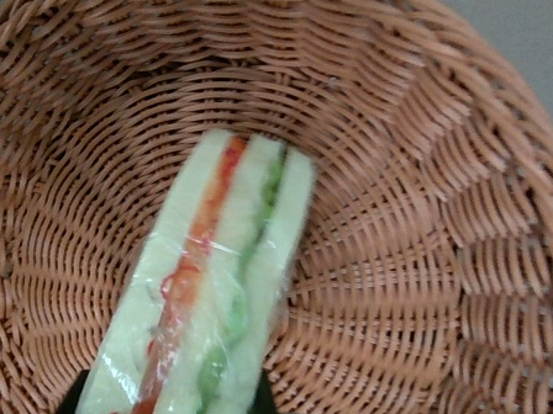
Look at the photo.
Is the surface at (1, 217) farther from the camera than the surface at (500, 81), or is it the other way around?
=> surface at (1, 217)
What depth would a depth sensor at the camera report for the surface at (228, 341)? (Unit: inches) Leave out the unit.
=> 5.7
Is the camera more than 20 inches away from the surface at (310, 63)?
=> Nope
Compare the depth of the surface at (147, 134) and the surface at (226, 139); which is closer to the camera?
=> surface at (226, 139)
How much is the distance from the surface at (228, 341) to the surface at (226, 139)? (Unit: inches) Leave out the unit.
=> 3.1
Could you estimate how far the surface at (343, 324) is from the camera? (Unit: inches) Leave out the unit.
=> 8.3
